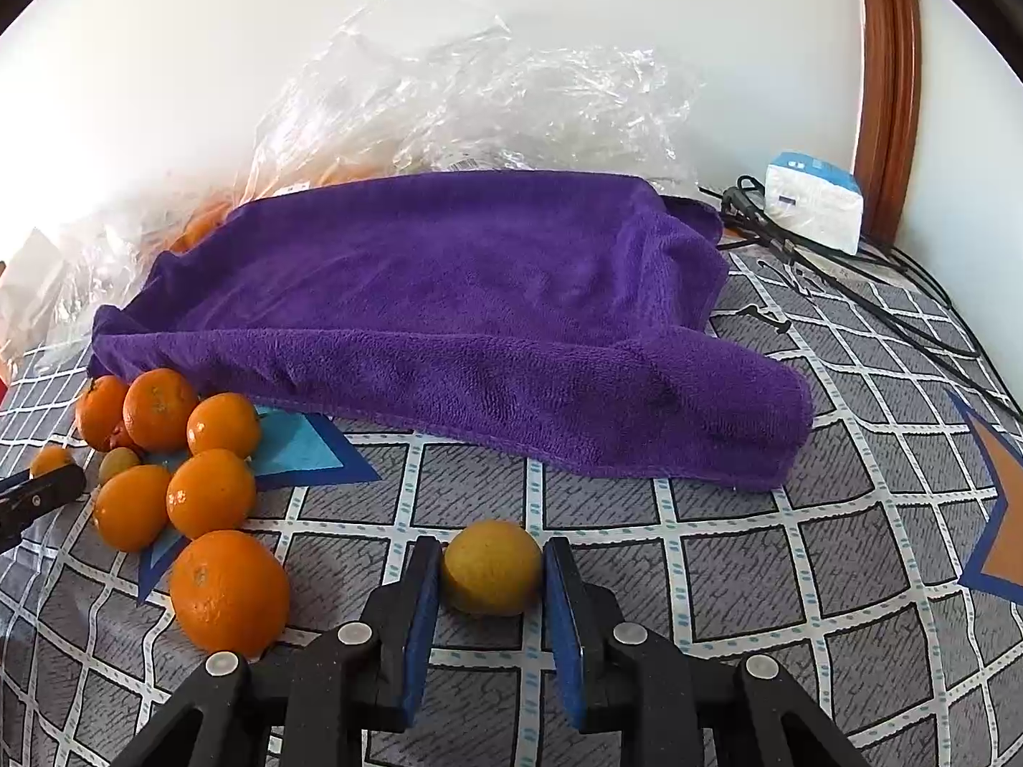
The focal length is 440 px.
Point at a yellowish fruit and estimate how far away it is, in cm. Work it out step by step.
Location: (492, 568)
Endpoints: (492, 519), (492, 615)
Apparent size = 615 - 519 = 96 px
Actual size ≈ 2.5 cm
Distance = focal length × actual size / apparent size = 440 × 2.5 / 96 = 11.5 cm
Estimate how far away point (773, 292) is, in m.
0.204
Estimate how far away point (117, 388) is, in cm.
17.3
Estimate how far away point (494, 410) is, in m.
0.146
